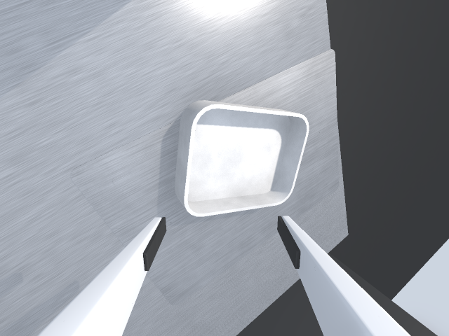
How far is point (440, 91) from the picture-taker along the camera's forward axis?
2.070 metres

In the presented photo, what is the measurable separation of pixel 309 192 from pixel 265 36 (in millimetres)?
248

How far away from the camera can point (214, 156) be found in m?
0.268

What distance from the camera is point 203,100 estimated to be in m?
0.241

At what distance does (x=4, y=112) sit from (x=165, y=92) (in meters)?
0.120

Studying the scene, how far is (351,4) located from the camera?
1.243 m

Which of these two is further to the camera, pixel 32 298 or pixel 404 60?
pixel 404 60

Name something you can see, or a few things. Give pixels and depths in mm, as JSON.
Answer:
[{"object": "tray", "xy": [237, 156], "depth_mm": 284}]

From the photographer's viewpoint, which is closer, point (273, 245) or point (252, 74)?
point (252, 74)

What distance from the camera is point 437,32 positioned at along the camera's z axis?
5.629 ft

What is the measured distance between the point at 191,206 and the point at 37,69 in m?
0.175

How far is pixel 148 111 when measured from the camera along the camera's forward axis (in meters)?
0.219

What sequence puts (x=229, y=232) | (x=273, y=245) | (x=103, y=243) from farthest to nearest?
(x=273, y=245) > (x=229, y=232) > (x=103, y=243)

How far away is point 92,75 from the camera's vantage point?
0.617ft

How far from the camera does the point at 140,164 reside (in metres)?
0.232

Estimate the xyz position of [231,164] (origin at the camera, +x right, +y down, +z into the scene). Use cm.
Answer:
(0.8, -0.4, 28.4)

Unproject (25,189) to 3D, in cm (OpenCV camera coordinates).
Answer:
(-16.5, 1.8, 19.4)

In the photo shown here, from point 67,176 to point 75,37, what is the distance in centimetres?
11.3
